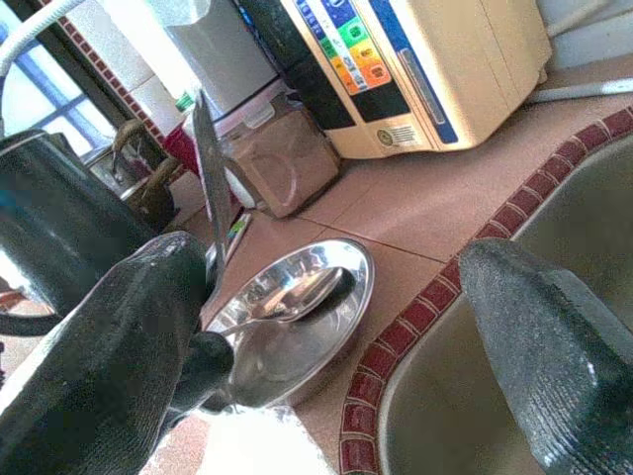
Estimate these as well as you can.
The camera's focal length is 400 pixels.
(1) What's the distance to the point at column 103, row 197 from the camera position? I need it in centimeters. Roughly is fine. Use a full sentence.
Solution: Seen from the camera, the point at column 103, row 197 lies at a depth of 47 cm.
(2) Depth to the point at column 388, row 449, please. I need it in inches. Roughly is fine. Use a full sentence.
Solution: Looking through the camera, the point at column 388, row 449 is about 8 in away.
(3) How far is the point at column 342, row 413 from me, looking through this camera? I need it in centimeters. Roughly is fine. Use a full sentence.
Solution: Relative to the camera, the point at column 342, row 413 sits at a depth of 22 cm.
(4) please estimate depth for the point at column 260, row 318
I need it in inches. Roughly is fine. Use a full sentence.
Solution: The point at column 260, row 318 is at a depth of 13 in.
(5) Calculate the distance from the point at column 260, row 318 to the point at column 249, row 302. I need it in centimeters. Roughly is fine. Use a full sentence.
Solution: The point at column 260, row 318 and the point at column 249, row 302 sit about 2 cm from each other.
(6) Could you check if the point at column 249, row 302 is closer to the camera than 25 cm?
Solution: No
